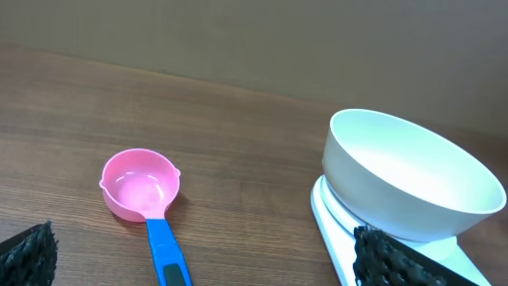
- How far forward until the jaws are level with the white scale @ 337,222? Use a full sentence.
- The gripper's remaining advance to be level with the white scale @ 337,222 is 18.3 cm.
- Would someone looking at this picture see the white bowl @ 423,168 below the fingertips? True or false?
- False.
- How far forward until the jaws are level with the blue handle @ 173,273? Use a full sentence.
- The gripper's remaining advance to be level with the blue handle @ 173,273 is 10.7 cm.
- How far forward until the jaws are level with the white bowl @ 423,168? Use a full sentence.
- The gripper's remaining advance to be level with the white bowl @ 423,168 is 25.0 cm.
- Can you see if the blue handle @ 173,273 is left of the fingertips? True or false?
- true
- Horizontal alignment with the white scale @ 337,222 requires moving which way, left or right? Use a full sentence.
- To grasp the white scale @ 337,222, the jaws have to slide right.
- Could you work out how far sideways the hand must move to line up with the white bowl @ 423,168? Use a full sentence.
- Lining my fingers up with the white bowl @ 423,168 takes a sideways move of 25.2 cm right.
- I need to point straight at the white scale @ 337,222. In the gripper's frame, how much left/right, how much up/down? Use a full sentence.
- The alignment correction needed for the white scale @ 337,222 in the end effector's frame is 12.9 cm right and 15.7 cm down.
